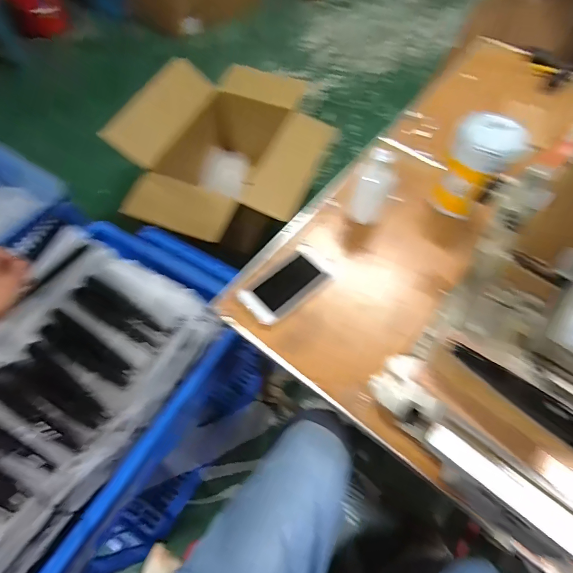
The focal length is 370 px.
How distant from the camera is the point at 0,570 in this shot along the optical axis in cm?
46.4

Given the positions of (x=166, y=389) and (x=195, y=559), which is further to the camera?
(x=166, y=389)

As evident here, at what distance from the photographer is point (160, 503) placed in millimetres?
1026

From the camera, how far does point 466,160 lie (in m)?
0.664

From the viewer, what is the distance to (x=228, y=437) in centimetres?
110.6

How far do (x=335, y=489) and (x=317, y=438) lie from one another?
75 millimetres

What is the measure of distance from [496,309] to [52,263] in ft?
2.183

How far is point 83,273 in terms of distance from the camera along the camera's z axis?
2.073ft

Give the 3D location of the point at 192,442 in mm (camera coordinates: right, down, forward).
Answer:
(-280, 462, 1103)

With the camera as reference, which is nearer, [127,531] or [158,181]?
[127,531]

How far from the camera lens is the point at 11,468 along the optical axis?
0.476 m

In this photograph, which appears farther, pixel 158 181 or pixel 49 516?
pixel 158 181

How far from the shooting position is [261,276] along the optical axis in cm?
62.4

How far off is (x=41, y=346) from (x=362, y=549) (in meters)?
1.004

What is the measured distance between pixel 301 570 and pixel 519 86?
108.9cm

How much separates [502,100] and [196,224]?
0.872 m

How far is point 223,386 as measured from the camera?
3.738 ft

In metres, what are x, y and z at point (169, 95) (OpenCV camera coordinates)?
(-0.414, -0.675, 1.316)

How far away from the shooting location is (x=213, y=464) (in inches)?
42.43

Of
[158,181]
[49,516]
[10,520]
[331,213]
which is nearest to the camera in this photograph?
[10,520]

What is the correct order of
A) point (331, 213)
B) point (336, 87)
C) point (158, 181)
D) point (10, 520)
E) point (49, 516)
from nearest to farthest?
point (10, 520), point (49, 516), point (331, 213), point (158, 181), point (336, 87)

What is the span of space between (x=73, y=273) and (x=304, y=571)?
1.868ft

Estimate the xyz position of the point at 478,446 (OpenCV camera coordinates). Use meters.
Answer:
(0.165, 0.138, 0.321)
